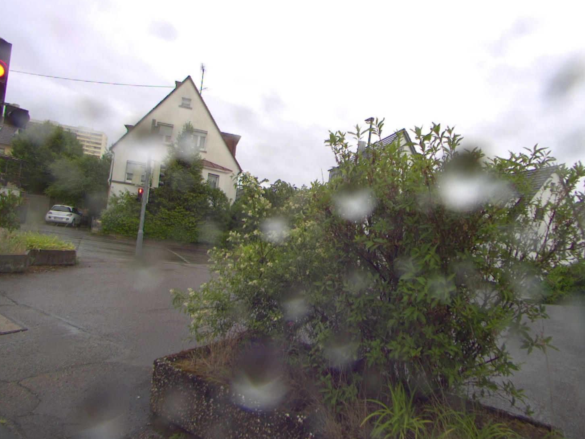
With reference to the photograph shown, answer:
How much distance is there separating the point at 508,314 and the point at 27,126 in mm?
6442

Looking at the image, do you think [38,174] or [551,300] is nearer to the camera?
[551,300]

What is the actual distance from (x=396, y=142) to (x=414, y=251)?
2.60 feet

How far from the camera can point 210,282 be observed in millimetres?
8941

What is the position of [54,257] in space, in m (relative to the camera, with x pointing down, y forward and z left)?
(0.77, 8.50, 4.97)

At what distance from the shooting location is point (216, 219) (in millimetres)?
25897

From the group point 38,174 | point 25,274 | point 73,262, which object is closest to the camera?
point 25,274

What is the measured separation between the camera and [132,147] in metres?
27.1

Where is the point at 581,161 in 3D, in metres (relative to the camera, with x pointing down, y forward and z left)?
(-0.27, 1.87, -1.40)

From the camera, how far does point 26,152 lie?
122 ft

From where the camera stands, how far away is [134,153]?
89.0 feet

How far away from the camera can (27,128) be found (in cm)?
588

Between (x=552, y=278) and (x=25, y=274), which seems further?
(x=25, y=274)

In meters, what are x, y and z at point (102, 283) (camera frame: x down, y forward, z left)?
(1.14, 7.44, 3.50)

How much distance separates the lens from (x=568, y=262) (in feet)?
6.72

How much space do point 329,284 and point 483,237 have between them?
1.13 metres

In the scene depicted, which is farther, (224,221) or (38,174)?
(38,174)

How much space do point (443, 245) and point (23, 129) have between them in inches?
243

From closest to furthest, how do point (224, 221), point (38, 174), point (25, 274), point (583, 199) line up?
point (583, 199) < point (25, 274) < point (224, 221) < point (38, 174)

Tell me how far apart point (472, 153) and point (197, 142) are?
27581 millimetres

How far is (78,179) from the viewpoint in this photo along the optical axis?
97.8 ft

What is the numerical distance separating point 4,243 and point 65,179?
28.1 metres

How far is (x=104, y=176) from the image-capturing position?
30.6m
